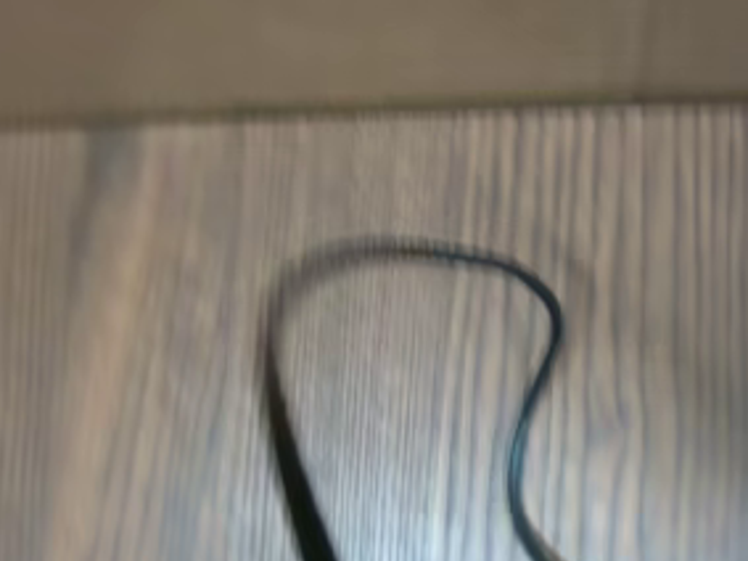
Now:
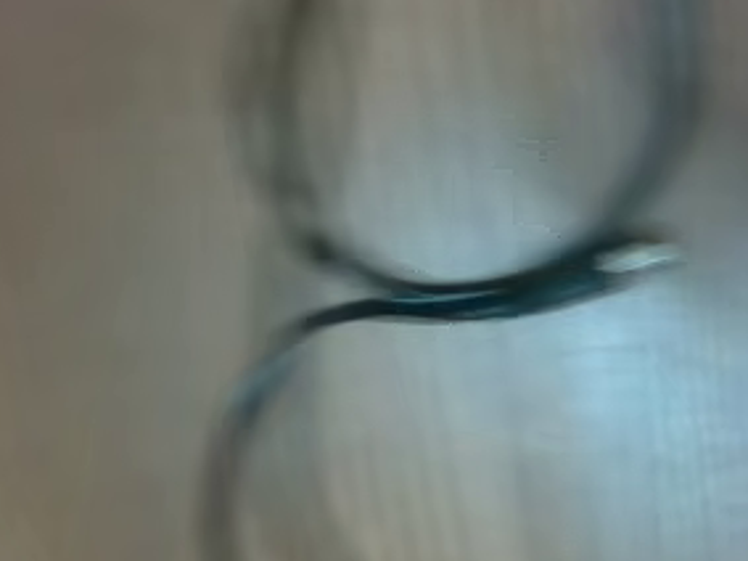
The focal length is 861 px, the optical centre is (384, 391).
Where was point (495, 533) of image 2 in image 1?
out of view
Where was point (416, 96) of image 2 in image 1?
[605, 556]
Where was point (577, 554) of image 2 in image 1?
out of view
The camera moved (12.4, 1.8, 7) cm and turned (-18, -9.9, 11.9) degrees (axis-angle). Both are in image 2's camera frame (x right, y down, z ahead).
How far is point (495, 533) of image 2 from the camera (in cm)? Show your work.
In image 1: out of view, so can't triangulate
Depth by eye ≈ 25.3 cm
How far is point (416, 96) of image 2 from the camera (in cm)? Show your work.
In image 1: (605, 556)
Lens distortion: small
Corrected for the turn = (605, 556) rotated by (18, 9.9, -11.9) degrees = (775, 217)
Shift in x = 775 - 416 = 359 px
Pixels from centre = 775 - 384 = 391 px
Depth = (focal length · move right - pixels from centre · move ahead) / shift = (861 · 12.4 - 391 · 7) / 359 = (10676.4 - 2737) / 359 = 7939.4 / 359 = 22.1 cm
